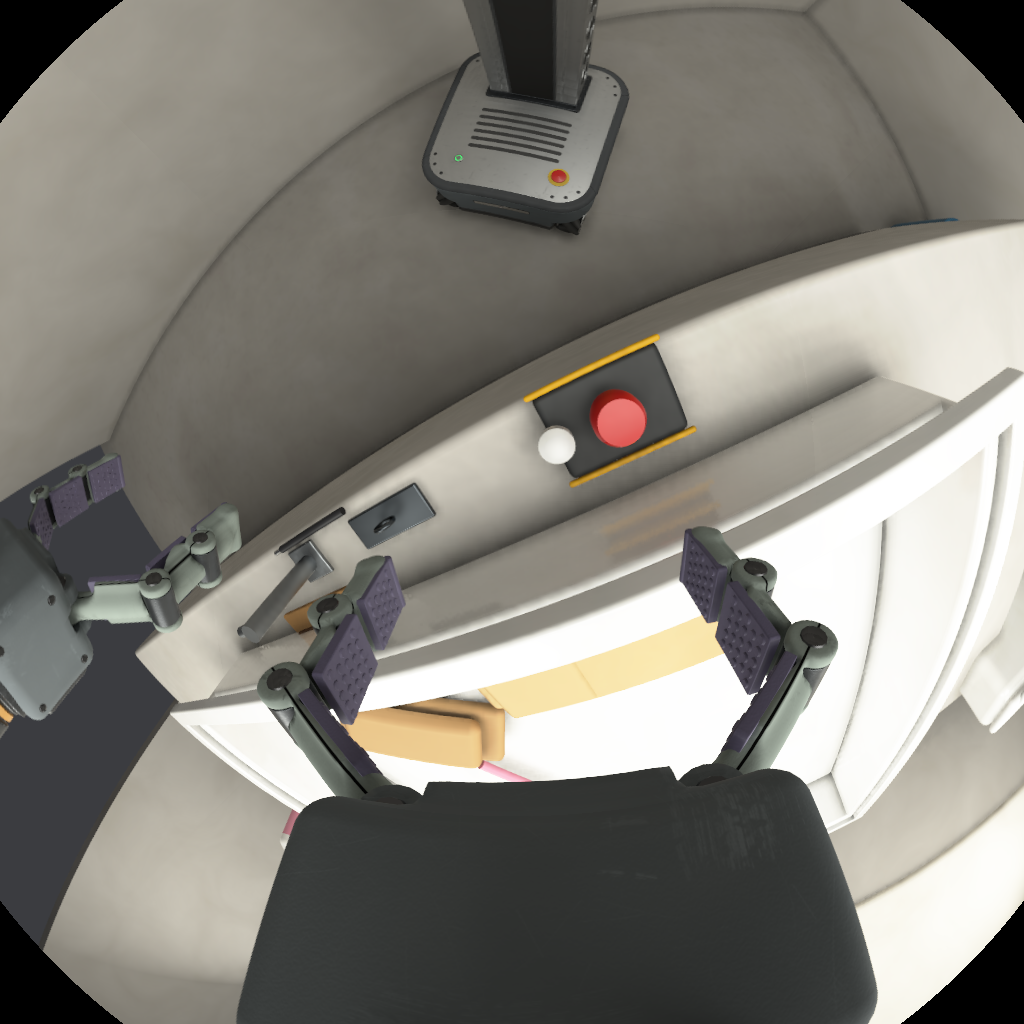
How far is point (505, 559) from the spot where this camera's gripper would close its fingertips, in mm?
316

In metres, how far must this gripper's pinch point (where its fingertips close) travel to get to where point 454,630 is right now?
0.272

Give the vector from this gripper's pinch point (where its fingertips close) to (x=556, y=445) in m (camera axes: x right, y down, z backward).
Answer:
(0.032, -0.083, -0.220)

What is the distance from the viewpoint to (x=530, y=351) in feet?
3.410

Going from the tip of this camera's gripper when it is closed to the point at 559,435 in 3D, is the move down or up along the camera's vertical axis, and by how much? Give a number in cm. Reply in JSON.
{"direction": "up", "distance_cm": 9.3}

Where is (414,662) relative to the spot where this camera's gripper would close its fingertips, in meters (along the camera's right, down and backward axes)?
(-0.088, 0.100, -0.151)

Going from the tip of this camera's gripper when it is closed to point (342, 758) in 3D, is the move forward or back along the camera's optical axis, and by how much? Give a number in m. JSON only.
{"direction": "back", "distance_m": 0.077}

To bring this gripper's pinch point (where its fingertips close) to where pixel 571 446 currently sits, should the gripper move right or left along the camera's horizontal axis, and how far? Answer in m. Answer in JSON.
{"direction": "right", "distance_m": 0.047}

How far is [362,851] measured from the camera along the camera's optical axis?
0.033 m

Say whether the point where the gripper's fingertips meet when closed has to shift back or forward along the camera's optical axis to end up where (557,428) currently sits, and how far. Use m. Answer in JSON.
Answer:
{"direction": "forward", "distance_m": 0.223}

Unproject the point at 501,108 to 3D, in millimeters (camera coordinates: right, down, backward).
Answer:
(-24, -915, -535)

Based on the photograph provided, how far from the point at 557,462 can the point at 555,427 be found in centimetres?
3.4

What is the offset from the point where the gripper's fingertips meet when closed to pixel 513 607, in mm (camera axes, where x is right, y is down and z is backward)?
(-9, 71, -225)

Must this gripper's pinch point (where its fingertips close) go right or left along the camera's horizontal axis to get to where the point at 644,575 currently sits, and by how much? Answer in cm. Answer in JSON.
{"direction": "right", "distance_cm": 7.7}

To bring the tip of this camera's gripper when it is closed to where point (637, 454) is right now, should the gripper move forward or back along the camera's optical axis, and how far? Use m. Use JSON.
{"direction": "forward", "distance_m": 0.245}

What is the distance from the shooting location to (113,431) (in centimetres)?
127.1

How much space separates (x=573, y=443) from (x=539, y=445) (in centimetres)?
3.3

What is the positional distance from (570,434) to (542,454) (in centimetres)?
3.3

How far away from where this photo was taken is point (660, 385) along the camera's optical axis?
351mm

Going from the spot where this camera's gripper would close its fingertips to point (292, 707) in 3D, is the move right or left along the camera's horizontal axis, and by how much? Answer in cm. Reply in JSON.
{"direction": "left", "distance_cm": 6.4}
